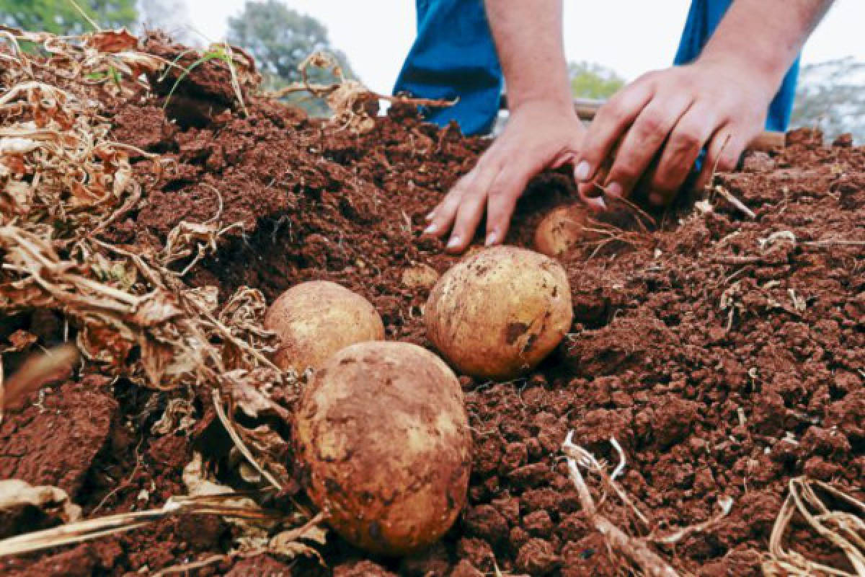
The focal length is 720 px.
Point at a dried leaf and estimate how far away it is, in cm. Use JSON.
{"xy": [112, 40], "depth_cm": 50.2}
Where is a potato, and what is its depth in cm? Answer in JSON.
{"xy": [385, 446], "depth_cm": 32.2}
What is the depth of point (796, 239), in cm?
42.9
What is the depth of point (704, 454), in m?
0.361
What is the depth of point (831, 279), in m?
0.406
